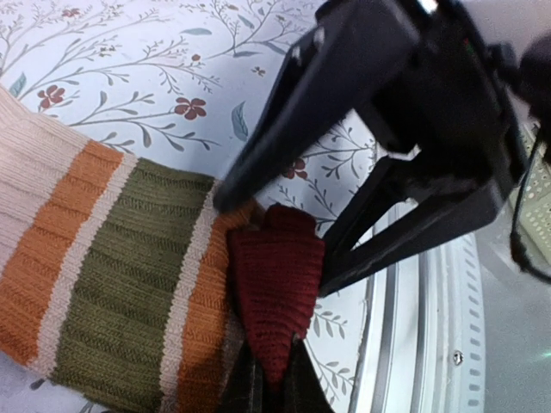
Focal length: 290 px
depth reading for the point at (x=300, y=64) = 106 mm
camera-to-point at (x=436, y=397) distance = 124 mm
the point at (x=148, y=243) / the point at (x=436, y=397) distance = 169 mm
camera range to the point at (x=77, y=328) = 65 mm
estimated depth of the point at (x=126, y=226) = 89 mm
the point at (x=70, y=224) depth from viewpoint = 79 mm
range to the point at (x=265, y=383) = 69 mm
